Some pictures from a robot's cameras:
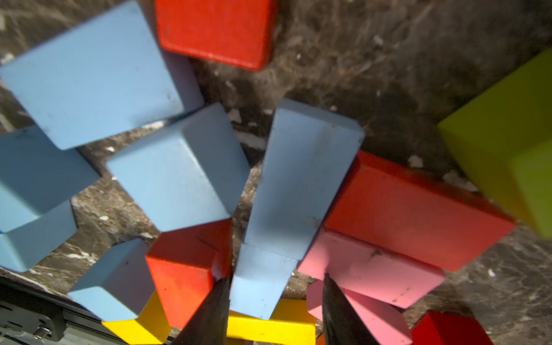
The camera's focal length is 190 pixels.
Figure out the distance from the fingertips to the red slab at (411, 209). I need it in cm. 6.8
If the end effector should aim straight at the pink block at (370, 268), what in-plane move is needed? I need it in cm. 4.3 right / 1.4 up
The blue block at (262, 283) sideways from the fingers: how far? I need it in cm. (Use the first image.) 0.7 left
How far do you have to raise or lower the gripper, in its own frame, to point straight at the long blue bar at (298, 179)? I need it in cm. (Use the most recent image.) 5.6 up
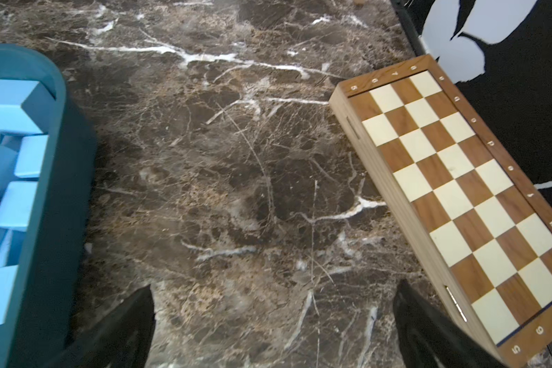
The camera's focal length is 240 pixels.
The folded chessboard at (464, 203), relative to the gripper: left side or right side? right
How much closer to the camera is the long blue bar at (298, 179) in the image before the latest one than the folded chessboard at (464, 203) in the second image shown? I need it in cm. 13.2
